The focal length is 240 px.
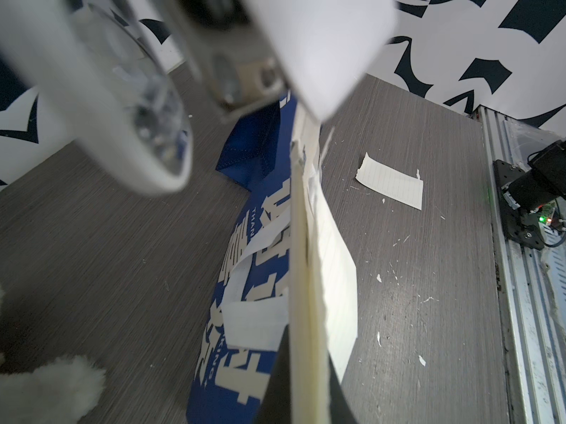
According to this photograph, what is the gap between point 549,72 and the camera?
52.7 cm

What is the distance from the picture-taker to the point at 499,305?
359mm

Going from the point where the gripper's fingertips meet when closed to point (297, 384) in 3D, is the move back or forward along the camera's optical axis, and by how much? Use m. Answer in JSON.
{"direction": "back", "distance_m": 0.029}

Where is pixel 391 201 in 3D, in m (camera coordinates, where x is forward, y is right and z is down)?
(0.418, 0.198, -0.018)

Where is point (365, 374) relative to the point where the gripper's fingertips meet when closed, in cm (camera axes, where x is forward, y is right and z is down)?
(18.9, 9.4, 13.6)

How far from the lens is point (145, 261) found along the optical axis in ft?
1.040

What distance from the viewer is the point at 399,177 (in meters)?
0.449

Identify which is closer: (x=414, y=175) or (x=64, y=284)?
(x=64, y=284)

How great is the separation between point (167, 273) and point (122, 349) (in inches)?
3.22

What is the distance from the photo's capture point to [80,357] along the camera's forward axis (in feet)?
0.834

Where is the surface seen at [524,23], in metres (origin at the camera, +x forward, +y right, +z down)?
(0.485, 0.547, -0.401)

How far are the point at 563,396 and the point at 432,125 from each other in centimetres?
49.8

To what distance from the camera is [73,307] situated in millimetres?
284

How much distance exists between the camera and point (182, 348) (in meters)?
0.278

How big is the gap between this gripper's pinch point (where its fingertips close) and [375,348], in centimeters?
25.9

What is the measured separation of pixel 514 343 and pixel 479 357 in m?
0.068

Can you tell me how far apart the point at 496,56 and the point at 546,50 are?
0.094 m

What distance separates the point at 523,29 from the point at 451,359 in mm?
690

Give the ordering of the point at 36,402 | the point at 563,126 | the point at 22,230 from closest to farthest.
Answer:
the point at 36,402 < the point at 22,230 < the point at 563,126

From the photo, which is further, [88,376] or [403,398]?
[403,398]

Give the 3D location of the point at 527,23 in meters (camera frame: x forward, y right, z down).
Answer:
(0.483, 0.552, -0.399)

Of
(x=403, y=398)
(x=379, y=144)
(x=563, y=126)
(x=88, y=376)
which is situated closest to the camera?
(x=88, y=376)

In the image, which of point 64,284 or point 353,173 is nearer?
point 64,284

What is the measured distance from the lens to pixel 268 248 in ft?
0.548

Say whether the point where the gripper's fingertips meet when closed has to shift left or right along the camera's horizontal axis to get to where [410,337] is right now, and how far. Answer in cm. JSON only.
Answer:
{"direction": "right", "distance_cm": 16.5}

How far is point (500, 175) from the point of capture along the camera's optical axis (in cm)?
48.1

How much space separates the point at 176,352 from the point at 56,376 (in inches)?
3.77
